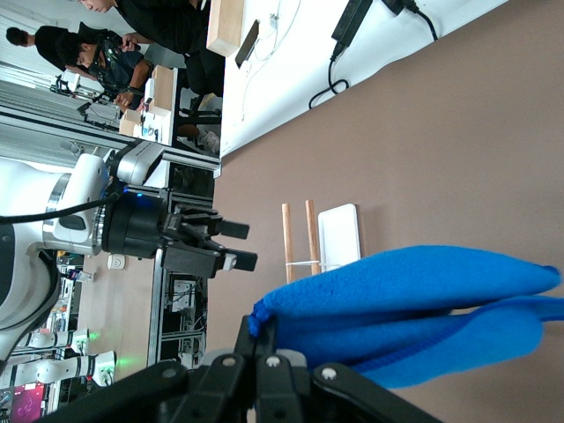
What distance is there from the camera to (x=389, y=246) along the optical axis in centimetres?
65.8

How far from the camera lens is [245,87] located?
1.241 m

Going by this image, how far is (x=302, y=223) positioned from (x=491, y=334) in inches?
28.44

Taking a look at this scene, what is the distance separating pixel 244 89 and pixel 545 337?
3.666ft

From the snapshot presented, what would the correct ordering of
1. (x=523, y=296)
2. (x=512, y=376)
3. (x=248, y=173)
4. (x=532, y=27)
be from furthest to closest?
(x=248, y=173) > (x=532, y=27) > (x=512, y=376) > (x=523, y=296)

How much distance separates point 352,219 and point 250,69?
76.7 centimetres

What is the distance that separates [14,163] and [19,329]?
0.183 meters

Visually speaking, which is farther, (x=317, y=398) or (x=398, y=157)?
(x=398, y=157)

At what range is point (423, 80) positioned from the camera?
644 mm

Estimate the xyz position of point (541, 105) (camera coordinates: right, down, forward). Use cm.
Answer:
(36.7, -15.4, 48.2)

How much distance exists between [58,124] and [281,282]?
0.820m

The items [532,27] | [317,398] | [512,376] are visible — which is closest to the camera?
[317,398]

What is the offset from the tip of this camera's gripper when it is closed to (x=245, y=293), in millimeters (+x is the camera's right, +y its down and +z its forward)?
(-109, 190, 889)

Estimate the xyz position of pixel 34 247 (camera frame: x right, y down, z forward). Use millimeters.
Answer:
(-258, 36, 350)

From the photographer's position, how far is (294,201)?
0.916 meters

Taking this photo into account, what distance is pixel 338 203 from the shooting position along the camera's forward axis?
2.570 feet

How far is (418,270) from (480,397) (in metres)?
0.464

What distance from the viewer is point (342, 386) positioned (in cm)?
10.3

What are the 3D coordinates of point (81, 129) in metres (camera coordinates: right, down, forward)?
(-0.635, -0.263, 1.059)

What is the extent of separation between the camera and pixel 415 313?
0.573ft

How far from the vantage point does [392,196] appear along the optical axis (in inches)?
26.31

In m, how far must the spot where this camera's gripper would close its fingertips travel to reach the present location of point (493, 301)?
0.118

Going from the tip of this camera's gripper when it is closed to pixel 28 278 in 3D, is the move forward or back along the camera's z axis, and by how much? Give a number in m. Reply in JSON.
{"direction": "forward", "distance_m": 0.186}

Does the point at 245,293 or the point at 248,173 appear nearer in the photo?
the point at 245,293

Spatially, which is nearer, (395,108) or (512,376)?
(512,376)

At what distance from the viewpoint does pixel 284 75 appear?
1.042 meters

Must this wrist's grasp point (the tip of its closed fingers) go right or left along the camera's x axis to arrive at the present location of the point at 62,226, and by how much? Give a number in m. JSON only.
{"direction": "left", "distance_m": 0.216}
